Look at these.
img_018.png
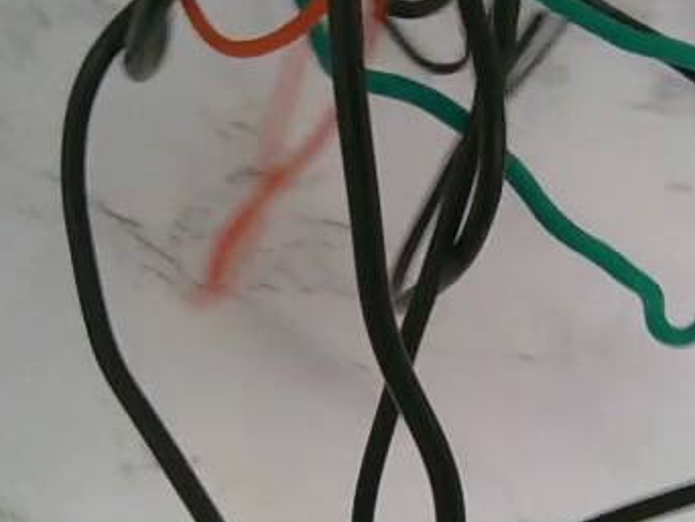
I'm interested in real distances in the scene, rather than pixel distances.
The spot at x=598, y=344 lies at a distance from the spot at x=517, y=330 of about 0.8 inches.
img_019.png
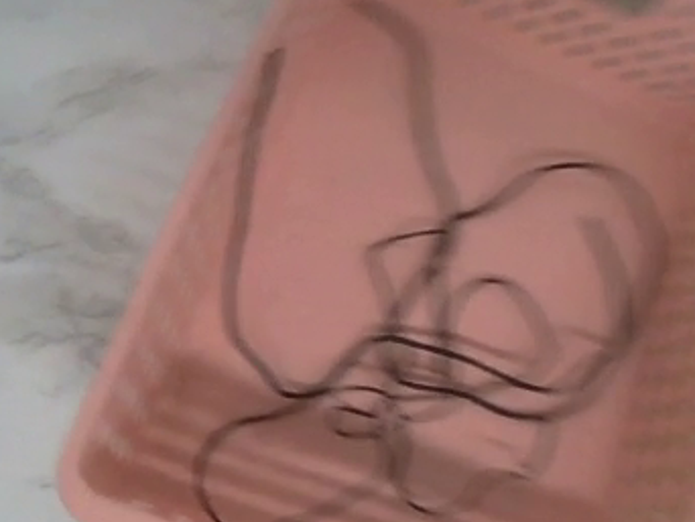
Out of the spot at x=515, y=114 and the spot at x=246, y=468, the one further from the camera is the spot at x=515, y=114.
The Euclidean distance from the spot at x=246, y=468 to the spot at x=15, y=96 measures 7.4 inches.
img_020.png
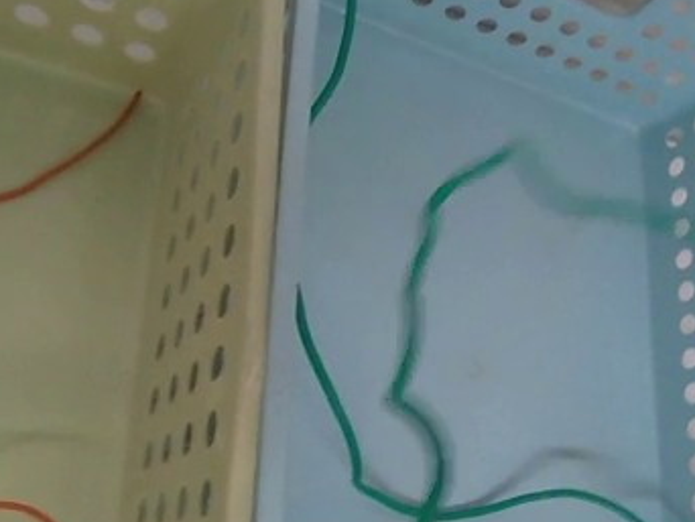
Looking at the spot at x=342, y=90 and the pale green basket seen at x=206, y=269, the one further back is the spot at x=342, y=90.
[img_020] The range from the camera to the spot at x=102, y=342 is 9.2 inches.
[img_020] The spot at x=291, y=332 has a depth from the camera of 6.8 inches.
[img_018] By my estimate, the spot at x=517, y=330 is 7.1 inches from the camera.
